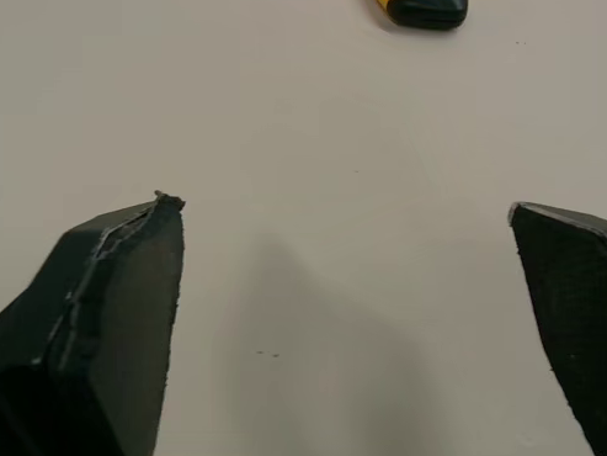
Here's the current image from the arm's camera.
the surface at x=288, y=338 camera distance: 5.2 in
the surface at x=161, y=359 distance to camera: 3.1 in
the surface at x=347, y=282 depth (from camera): 5.5 in
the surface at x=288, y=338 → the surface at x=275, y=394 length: 0.6 in
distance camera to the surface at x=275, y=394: 4.8 in
